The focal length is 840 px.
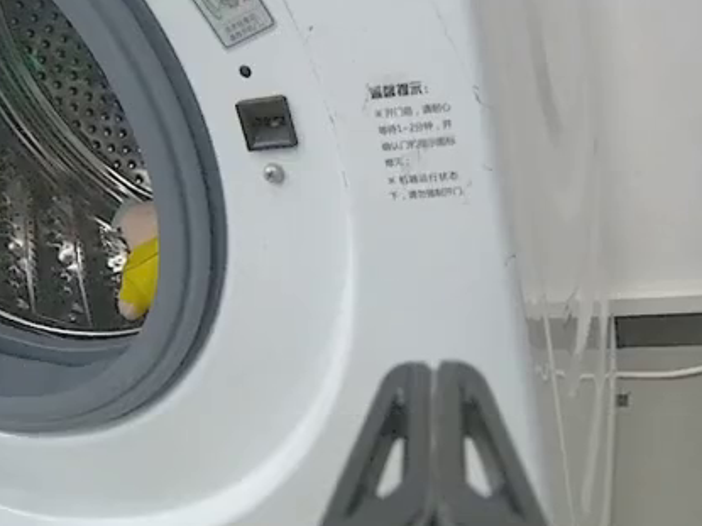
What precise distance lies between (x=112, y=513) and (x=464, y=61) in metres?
0.371

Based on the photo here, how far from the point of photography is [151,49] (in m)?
0.357

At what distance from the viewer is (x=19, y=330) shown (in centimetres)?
59.1

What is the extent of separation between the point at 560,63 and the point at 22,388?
0.388m

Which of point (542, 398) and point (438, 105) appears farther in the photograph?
point (542, 398)

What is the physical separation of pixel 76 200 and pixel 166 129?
34.0cm

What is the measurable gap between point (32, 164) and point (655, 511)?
2.008 ft

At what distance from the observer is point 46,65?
0.648 meters

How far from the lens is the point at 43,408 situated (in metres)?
0.493

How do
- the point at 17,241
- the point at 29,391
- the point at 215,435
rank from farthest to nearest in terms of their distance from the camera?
the point at 17,241 → the point at 29,391 → the point at 215,435

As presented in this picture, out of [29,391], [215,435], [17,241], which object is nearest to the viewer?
[215,435]

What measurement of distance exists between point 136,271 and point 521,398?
379mm

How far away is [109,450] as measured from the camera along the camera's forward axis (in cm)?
49.6

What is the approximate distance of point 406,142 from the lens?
0.319m

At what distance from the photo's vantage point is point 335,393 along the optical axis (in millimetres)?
389

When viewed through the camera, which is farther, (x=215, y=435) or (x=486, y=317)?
(x=215, y=435)

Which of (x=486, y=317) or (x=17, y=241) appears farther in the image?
(x=17, y=241)

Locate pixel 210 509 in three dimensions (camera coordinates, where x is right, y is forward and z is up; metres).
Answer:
(-0.082, 0.477, -0.144)

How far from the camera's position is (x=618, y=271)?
0.905m

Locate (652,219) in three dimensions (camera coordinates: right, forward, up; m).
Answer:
(0.320, 0.865, 0.047)

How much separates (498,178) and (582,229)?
1.025 ft

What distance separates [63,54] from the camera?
25.48 inches

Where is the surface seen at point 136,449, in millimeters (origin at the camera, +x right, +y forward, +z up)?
(-126, 488, -110)
